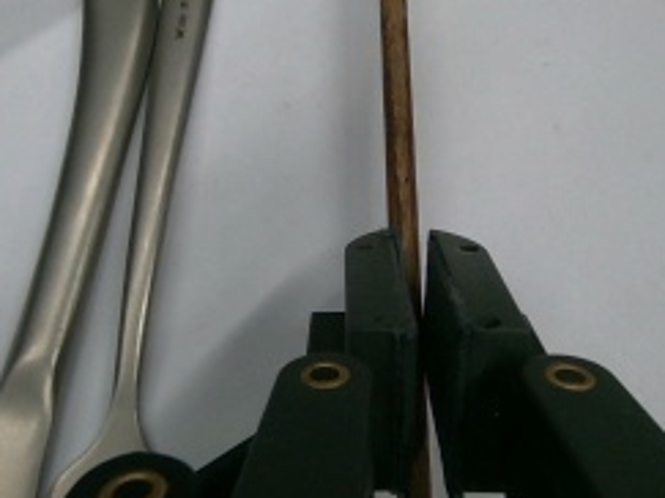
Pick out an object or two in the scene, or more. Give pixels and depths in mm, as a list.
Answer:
- chopstick (398,121): 114 mm

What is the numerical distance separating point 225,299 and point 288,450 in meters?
0.07

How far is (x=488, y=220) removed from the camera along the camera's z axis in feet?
0.46

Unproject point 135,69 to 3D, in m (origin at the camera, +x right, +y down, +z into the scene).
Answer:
(-0.047, -0.043, 0.143)

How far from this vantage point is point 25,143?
0.455 feet

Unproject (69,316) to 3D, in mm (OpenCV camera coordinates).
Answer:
(-51, 13, 118)

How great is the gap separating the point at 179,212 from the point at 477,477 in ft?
0.28

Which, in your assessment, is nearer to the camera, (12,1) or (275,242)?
(275,242)

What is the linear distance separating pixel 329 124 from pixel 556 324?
7.1cm

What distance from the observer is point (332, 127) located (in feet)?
0.48

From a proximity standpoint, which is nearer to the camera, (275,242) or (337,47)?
(275,242)

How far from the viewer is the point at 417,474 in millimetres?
84

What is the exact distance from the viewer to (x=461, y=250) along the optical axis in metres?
0.10

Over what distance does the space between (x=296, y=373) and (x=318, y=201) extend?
0.234 ft

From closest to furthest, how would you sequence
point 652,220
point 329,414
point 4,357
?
point 329,414 → point 4,357 → point 652,220

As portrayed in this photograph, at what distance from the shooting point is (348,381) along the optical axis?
6.9 cm

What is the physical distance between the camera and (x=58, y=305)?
0.387 ft

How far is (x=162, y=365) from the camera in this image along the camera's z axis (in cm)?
12.0
